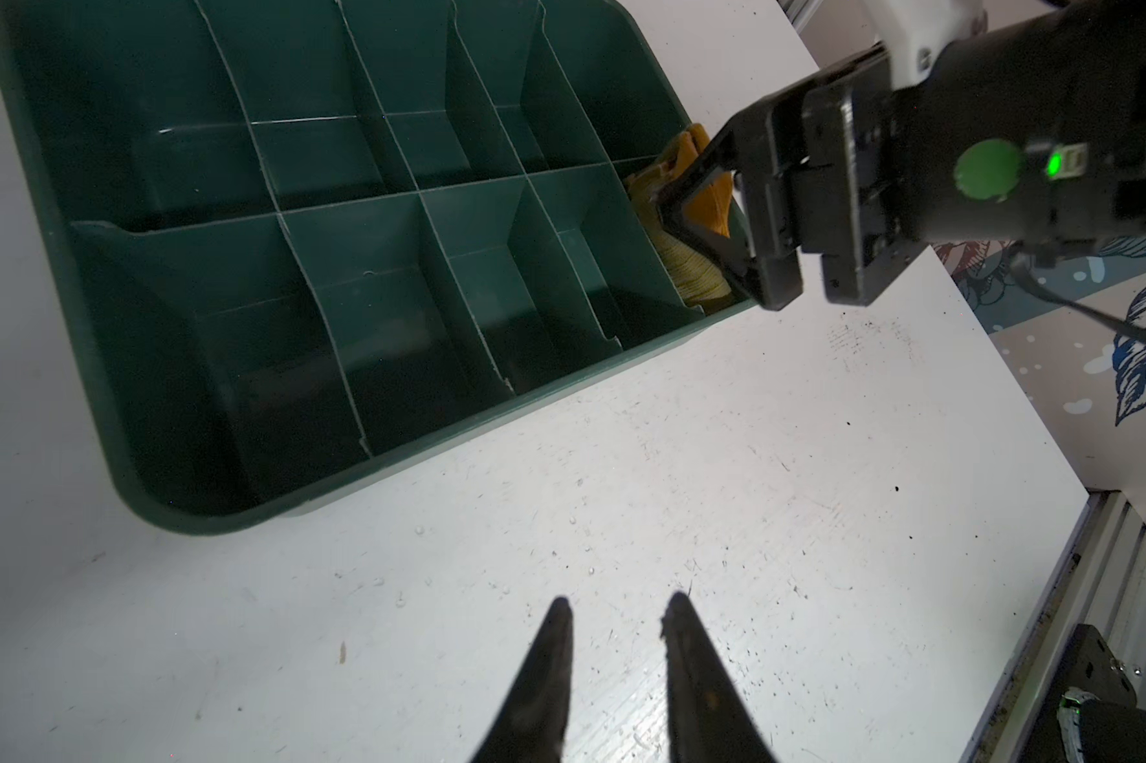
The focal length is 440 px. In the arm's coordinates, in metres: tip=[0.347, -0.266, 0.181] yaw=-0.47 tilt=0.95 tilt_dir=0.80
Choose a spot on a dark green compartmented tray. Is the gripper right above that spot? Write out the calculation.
Dark green compartmented tray: pixel (351, 252)
Where the gripper would land: (494, 593)
Gap right in the image: about -0.098 m
Gap up in the image: about 0.155 m
Image right, in the arm's axes = (cos(yaw), sin(yaw)) = (cos(-0.47), sin(-0.47)) = (0.892, -0.453)
Image up, in the arm's axes = (-sin(yaw), cos(yaw)) = (0.453, 0.892)
Move = gap right * image right + gap up * image up = -0.098 * (0.892, -0.453) + 0.155 * (0.453, 0.892) = (-0.017, 0.183) m
Target = tip + move = (0.347, -0.266) + (-0.017, 0.183) = (0.330, -0.083) m
Length of the move = sqrt((-0.017)^2 + 0.183^2) = 0.184 m
Lined up (within 0.02 m)? 0.184 >= 0.02, so no
